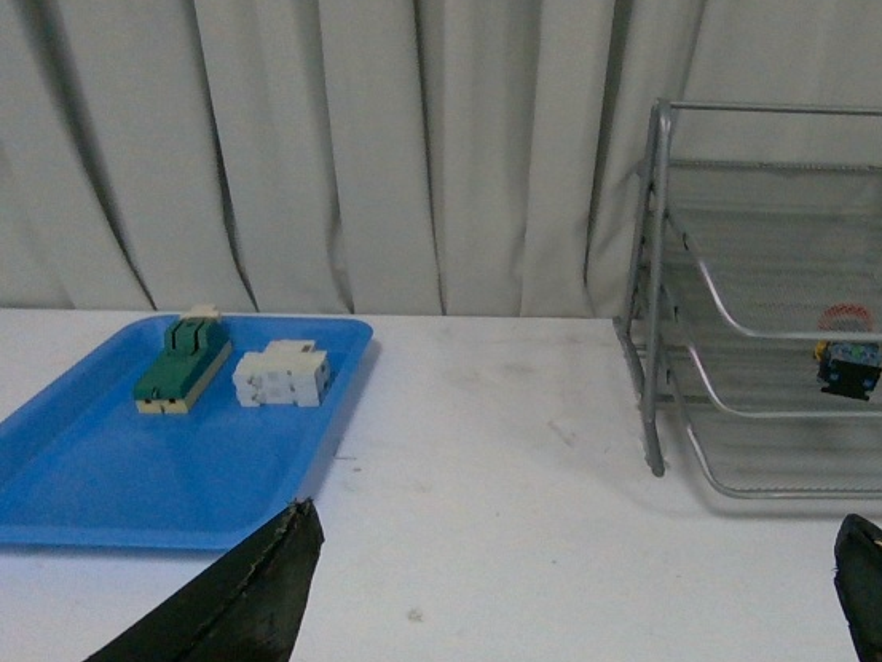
Input: What is the separation between the fingertips and the rack near (654, 302)? Tell me briefly.
Output: Looks like 16.4 inches.
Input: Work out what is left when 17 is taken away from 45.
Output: Taking 17 away from 45 leaves 28.
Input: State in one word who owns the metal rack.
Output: Unknown
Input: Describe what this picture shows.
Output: A white table in front of a pale grey curtain holds a blue tray with a green device and a white device on it, and a grey metal rack with a small dark component stands to the right, with dark gripper fingers at the bottom edge.
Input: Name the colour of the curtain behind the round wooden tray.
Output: The tray is blue and rectangular; the curtain is grey.
